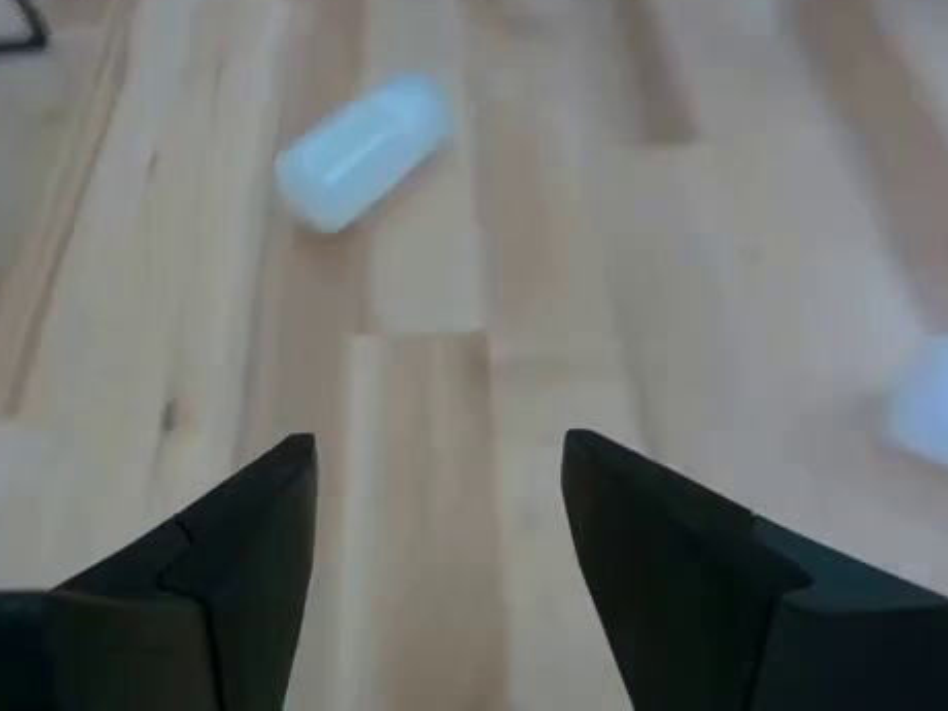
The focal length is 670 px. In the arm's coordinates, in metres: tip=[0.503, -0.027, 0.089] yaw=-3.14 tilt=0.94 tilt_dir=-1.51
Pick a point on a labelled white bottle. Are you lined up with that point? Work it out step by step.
Labelled white bottle: pixel (345, 163)
Going straight down, the gripper lands at: (443, 595)
Error right in the picture ≈ -0.026 m
Error up in the picture ≈ 0.134 m
Picture right, in the arm's axes = (cos(yaw), sin(yaw)) = (cos(-3.14), sin(-3.14)) = (-1.000, -0.002)
Picture up, in the arm's axes = (-sin(yaw), cos(yaw)) = (0.002, -1.000)
Move = error right × picture right + error up × picture up = -0.026 × (-1.000, -0.002) + 0.134 × (0.002, -1.000) = (0.026, -0.134) m
Target = tip + move = (0.503, -0.027) + (0.026, -0.134) = (0.529, -0.161) m
Length of the move = √(0.026² + (-0.134)²) = 0.136 m
Lined up (within 0.02 m)? 0.136 ≥ 0.02, so no
